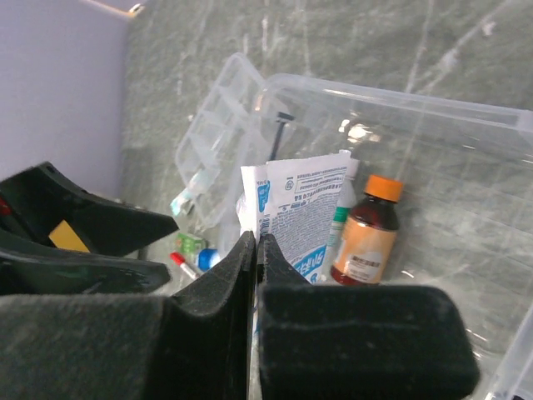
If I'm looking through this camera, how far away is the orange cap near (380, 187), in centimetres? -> 27.2 centimetres
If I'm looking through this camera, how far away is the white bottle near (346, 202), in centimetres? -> 30.1 centimetres
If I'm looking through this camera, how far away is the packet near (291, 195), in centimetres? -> 15.6 centimetres
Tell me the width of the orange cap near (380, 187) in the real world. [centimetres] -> 1.6 centimetres
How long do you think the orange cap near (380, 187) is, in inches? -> 1.1 inches
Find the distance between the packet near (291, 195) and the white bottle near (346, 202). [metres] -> 0.157 metres
